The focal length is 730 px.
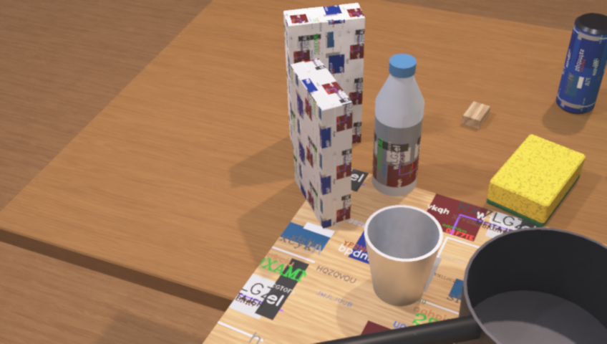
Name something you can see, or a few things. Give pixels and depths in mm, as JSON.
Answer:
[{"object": "sponge", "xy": [535, 180], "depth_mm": 871}, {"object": "bottle", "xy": [398, 129], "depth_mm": 841}]

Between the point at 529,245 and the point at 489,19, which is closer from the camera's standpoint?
the point at 529,245

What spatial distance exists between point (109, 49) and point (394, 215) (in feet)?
7.693

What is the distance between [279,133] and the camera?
1013 mm

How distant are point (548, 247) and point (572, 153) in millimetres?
208

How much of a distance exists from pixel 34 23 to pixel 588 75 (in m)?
2.623

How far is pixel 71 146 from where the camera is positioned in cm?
100.4

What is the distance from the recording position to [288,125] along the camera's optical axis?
102.6 cm

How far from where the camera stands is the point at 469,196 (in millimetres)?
907

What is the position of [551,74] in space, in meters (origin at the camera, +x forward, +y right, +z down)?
(1.104, 0.375, -0.147)

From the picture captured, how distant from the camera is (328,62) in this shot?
2.954 feet

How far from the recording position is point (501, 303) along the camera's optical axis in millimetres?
775

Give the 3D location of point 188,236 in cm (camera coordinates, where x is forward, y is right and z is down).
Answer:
(86.9, -13.7, 7.6)

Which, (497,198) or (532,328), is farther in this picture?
(497,198)

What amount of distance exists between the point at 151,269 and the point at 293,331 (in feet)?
0.609

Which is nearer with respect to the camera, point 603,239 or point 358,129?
point 603,239

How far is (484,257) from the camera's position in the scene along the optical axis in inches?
28.67

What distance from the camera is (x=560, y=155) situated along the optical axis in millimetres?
905
